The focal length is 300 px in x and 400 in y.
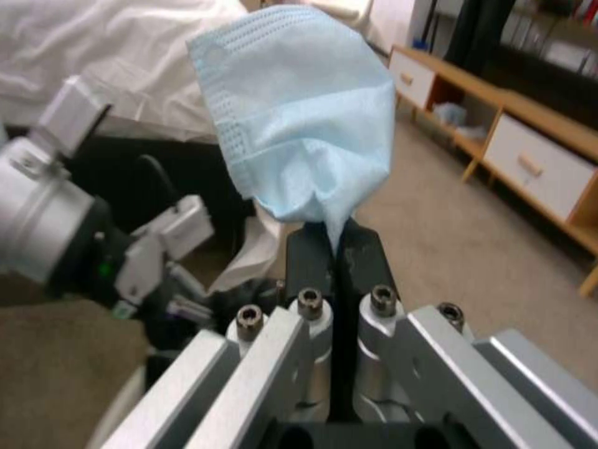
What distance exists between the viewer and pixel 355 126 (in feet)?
0.358

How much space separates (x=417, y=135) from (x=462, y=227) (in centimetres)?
93.0

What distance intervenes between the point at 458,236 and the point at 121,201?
1297mm

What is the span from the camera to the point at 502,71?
6.278 ft

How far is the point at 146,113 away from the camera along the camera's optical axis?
0.603 meters

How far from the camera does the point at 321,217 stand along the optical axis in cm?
11.6

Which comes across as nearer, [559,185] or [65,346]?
[65,346]

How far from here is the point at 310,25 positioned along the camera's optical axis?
0.109m

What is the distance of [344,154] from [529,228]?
1849 millimetres

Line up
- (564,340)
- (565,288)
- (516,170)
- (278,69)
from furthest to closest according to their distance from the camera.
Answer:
(516,170)
(565,288)
(564,340)
(278,69)

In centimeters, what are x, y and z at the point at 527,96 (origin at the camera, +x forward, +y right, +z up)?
(176.5, 133.7, 57.1)

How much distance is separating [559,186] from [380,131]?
163.8cm

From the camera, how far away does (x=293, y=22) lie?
0.357 ft

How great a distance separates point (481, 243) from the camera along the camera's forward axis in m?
1.350

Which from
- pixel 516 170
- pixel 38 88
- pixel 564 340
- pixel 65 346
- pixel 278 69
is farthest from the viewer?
pixel 516 170

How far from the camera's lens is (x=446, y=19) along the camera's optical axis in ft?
11.671

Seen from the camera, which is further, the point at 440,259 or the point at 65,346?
the point at 440,259

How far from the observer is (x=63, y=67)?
0.540 m

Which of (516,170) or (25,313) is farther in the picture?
(516,170)

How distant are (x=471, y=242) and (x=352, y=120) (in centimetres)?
143.2

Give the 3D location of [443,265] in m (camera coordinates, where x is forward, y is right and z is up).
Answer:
(1.174, 0.560, -0.114)

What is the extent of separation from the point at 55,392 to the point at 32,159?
0.525 m

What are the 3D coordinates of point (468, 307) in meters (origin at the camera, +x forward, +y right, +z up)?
(1.036, 0.580, -0.208)
